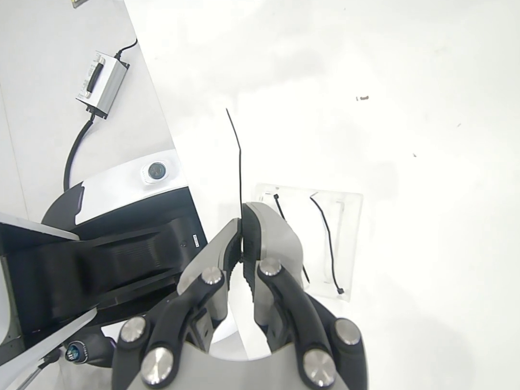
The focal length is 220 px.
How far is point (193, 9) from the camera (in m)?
0.26
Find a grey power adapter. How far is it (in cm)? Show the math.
Pixel: (106, 73)
Edge pixels: (89, 112), (113, 57)
Apparent size = √((113 - 89)² + (112 - 57)²) = 60 px
Real size ≈ 28.0 cm
Depth = focal length · real size / apparent size = 220 · 28.0 / 60 = 102.7 cm
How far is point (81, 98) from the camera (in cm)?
100.1
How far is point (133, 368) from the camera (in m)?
0.06
